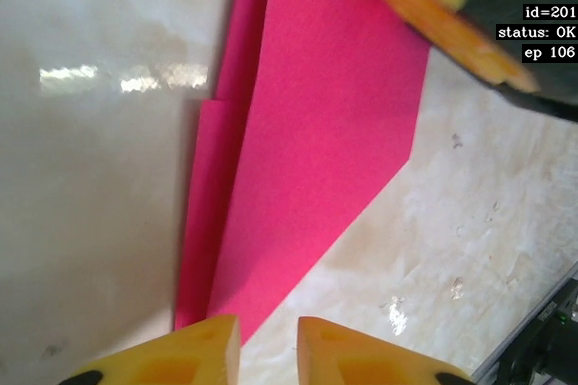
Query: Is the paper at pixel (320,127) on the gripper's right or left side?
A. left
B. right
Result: B. right
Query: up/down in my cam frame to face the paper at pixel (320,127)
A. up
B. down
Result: A. up
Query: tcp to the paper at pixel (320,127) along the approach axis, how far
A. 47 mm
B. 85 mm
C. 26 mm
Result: A. 47 mm
